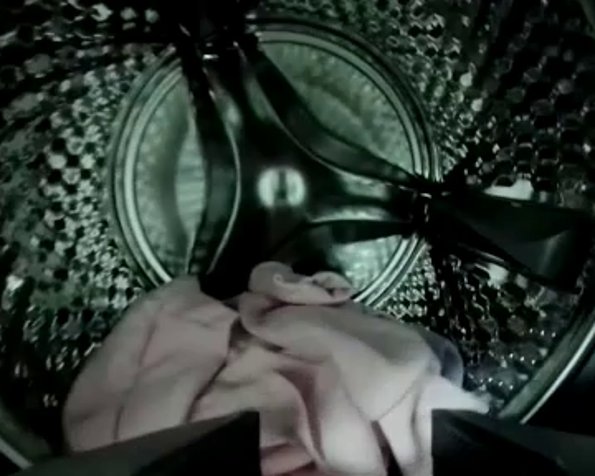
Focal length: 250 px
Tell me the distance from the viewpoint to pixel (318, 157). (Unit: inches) 15.6 inches
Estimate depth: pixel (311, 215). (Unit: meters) 0.427 meters
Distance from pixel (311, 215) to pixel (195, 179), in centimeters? 18.9 centimeters
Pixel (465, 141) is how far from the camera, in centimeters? 31.0 centimeters
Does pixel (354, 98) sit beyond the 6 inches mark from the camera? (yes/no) yes
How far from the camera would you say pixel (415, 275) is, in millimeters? 402 millimeters
